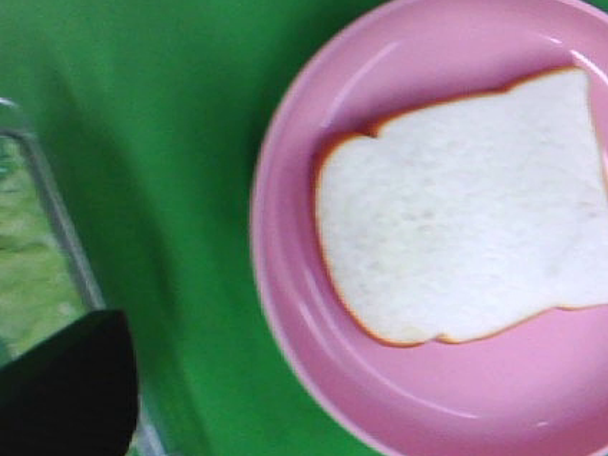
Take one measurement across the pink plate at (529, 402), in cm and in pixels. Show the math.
True size: about 20.2 cm
Opposite edges: (383, 452), (592, 8)
Size in pixels = sqrt((592 - 383)^2 + (452 - 8)^2) = 491 px
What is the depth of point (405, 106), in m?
0.310
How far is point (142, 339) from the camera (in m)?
0.300
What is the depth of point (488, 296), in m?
0.301
